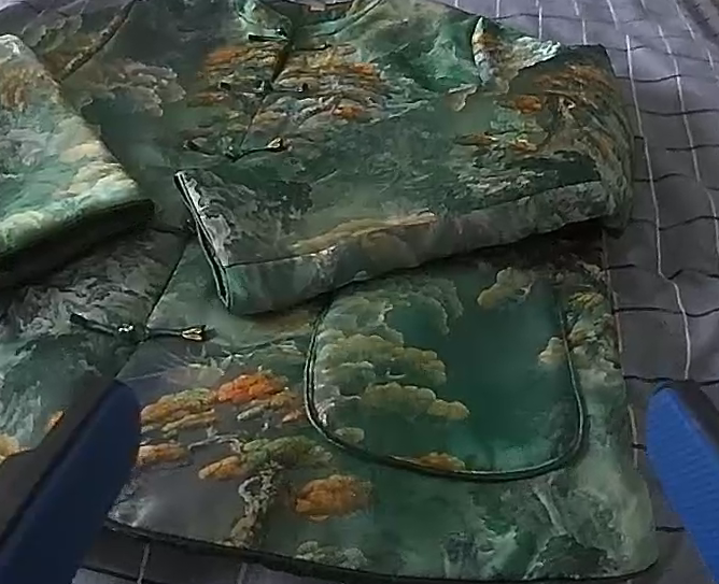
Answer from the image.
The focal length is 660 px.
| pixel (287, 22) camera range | 63.9 centimeters |
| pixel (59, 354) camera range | 34.6 centimeters |
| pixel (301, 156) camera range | 46.4 centimeters |
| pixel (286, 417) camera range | 29.7 centimeters |
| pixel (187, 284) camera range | 39.0 centimeters |
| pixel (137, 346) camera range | 35.6 centimeters |
